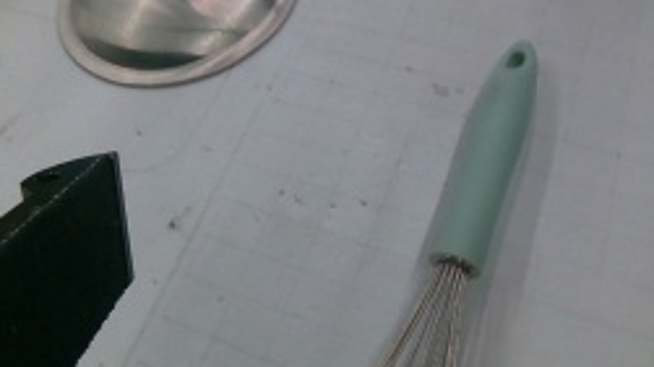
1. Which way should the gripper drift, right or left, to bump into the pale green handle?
Right.
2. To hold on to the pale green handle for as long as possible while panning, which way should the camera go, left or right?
Right.
